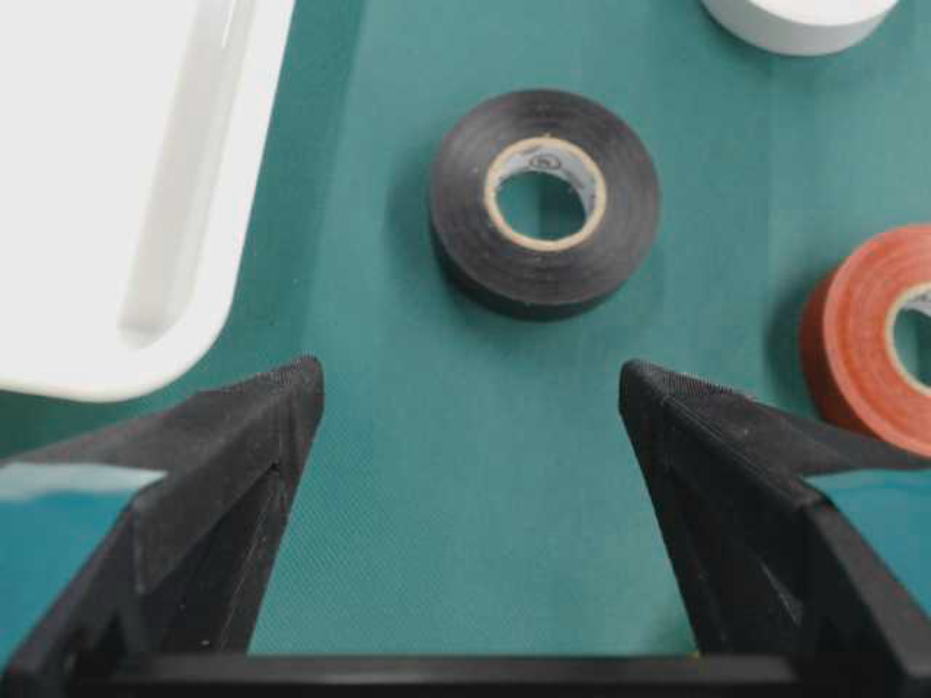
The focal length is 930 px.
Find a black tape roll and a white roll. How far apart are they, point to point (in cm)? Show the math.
Black tape roll: pixel (560, 134), depth: about 28.3 cm
White roll: pixel (793, 28), depth: about 30.1 cm
Gap across the image: about 8.8 cm
Depth gap = 30.1 - 28.3 = 1.8 cm
Distance = sqrt(gap across the image^2 + depth gap^2) = sqrt(8.8^2 + 1.8^2) = 9.0 cm
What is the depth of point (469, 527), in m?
0.267
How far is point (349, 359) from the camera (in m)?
0.278
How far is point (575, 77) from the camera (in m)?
0.308
